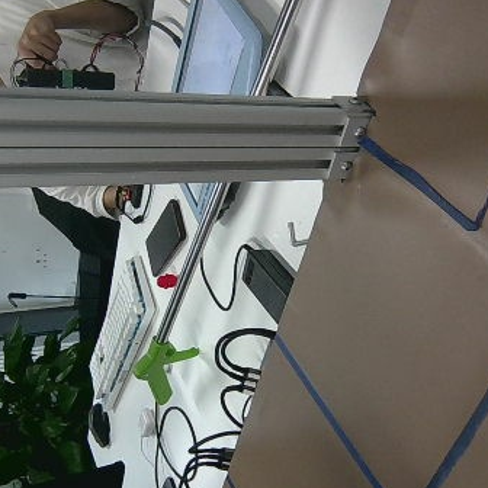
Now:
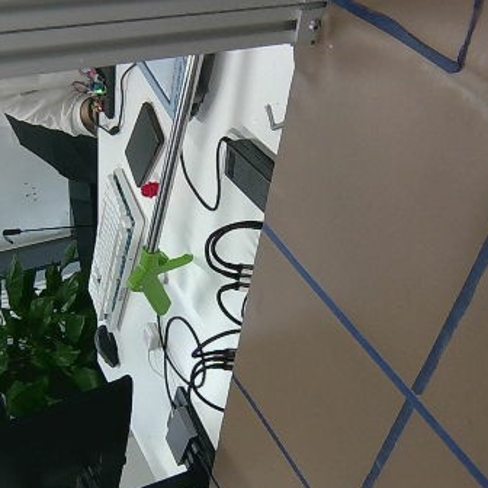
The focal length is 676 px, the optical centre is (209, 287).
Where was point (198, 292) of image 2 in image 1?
[200, 386]
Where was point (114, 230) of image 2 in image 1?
[124, 313]
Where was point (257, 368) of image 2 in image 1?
[253, 473]
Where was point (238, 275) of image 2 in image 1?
[244, 378]
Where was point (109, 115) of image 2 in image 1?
[135, 205]
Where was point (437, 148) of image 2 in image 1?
[450, 296]
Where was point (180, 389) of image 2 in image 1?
[169, 481]
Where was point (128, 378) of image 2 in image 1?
[121, 465]
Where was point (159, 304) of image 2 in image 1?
[161, 393]
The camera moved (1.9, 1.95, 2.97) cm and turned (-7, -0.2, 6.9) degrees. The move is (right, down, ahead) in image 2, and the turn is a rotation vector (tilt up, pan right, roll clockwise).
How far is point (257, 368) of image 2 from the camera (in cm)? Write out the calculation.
In image 1: (253, 473)
Lens distortion: small
Without the rotation = (253, 473) rotated by (7, 0.2, -6.9) degrees = (271, 380)
Parallax in x = 271 - 257 = 14 px
Pixels from centre = 271 - 209 = 62 px
Depth = (focal length × move right - pixels from centre × move ahead) / parallax = (676 × 1.9 - 62 × 2.97) / 14 = (1284.4 - 184.14) / 14 = 1100.26 / 14 = 78.6 cm
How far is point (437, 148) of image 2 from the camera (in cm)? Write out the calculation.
In image 1: (450, 296)
Lens distortion: small
Without the rotation = (450, 296) rotated by (7, 0.2, -6.9) degrees = (449, 184)
Parallax in y = 184 - 148 = 36 px
Pixels from centre = 184 - 287 = -103 px
Depth = (focal length × move down - pixels from centre × move ahead) / parallax = (676 × 1.95 - (-103) × 2.97) / 36 = (1318.2 - (-305.91)) / 36 = 1624.11 / 36 = 45.1 cm
